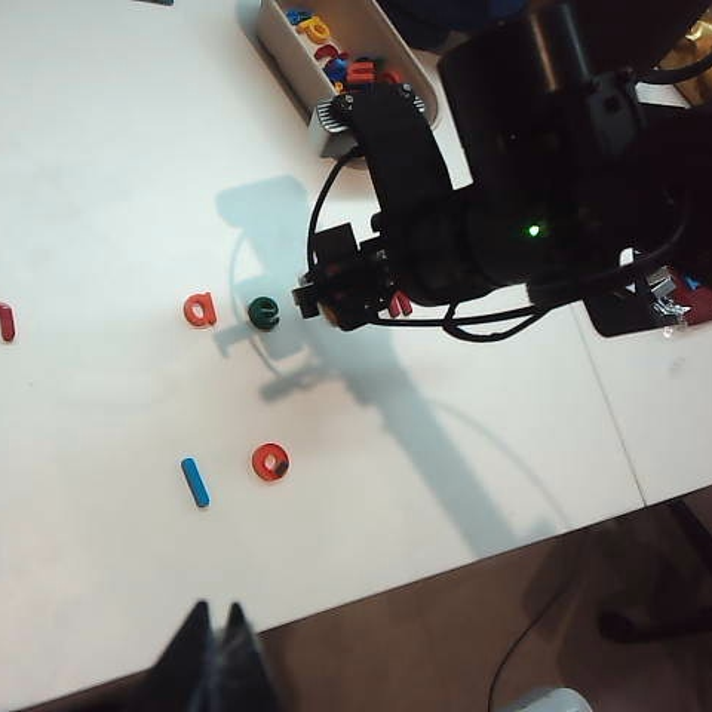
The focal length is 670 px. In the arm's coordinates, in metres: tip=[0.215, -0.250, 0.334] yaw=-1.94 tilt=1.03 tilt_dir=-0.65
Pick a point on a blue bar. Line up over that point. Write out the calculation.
Blue bar: pixel (189, 466)
Going straight down, the gripper lands at: (3, 672)
Gap right in the image: about 0.084 m
Gap up in the image: about 0.118 m
Image right, in the arm's axes = (cos(yaw), sin(yaw)) = (cos(-1.94), sin(-1.94)) = (-0.361, -0.933)
Image up, in the arm's axes = (-sin(yaw), cos(yaw)) = (0.933, -0.361)
Move = gap right * image right + gap up * image up = 0.084 * (-0.361, -0.933) + 0.118 * (0.933, -0.361) = (0.080, -0.121) m
Target = tip + move = (0.215, -0.250) + (0.080, -0.121) = (0.295, -0.371) m
Distance to move = sqrt(0.080^2 + (-0.121)^2) = 0.145 m
Lined up already (within 0.02 m)? 0.145 >= 0.02, so no
